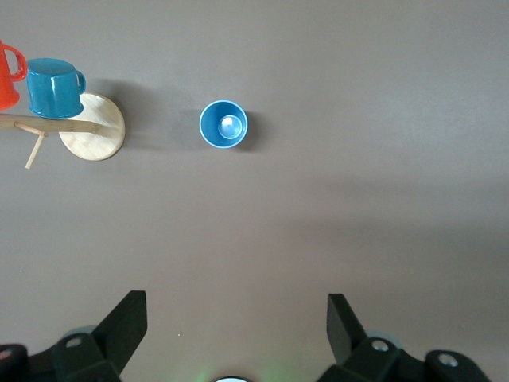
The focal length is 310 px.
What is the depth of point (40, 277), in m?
0.67
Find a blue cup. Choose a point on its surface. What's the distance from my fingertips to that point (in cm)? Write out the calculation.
Where the fingertips would meet: pixel (237, 311), depth ~ 16.4 cm
Blue cup: pixel (56, 83), depth ~ 45.2 cm
Forward = object depth - fingertip depth = 45.2 - 16.4 = 28.8 cm
Right of the fingertips ~ -28.7 cm
Down from the fingertips ~ -22.6 cm
Total distance = sqrt(forward**2 + right**2 + down**2) = sqrt(28.8**2 + (-28.7)**2 + (-22.6)**2) = 46.5 cm
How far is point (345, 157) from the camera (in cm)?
61.5
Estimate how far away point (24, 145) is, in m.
0.62
